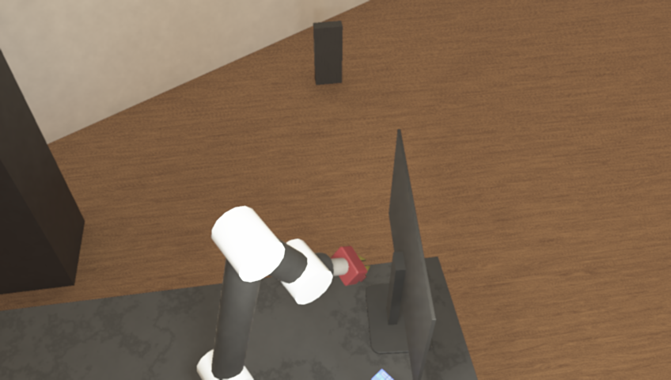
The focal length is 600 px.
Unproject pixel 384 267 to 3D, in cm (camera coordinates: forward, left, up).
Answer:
(182.3, -14.8, -23.4)

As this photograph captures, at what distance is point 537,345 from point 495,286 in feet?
1.085

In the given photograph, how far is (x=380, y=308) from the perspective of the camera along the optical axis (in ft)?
5.633

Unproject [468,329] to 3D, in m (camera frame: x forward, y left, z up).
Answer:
(2.675, -0.594, -0.622)

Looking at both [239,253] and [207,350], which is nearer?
[239,253]

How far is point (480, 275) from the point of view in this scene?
9.412 feet

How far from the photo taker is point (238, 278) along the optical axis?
116.1 cm

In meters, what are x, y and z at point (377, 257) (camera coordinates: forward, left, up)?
(2.935, -0.203, -0.331)

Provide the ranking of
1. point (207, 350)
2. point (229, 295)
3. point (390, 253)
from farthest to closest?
point (390, 253), point (207, 350), point (229, 295)

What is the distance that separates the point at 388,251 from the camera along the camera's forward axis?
2.961 m

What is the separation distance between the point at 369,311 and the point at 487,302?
1230 millimetres

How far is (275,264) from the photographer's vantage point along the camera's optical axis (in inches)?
45.64

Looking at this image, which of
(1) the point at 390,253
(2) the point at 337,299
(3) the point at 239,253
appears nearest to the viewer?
(3) the point at 239,253

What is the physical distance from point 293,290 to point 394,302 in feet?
1.303

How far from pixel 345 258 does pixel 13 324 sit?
0.985 meters

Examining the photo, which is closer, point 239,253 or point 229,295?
point 239,253

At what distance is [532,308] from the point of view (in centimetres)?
274.8

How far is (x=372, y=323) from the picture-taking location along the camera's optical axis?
1.685 metres

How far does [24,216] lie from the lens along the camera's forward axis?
2431mm

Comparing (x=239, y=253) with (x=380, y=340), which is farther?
(x=380, y=340)

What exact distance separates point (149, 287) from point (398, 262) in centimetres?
169.8

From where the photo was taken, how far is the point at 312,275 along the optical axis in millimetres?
1276

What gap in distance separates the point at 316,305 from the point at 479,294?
1.296 m
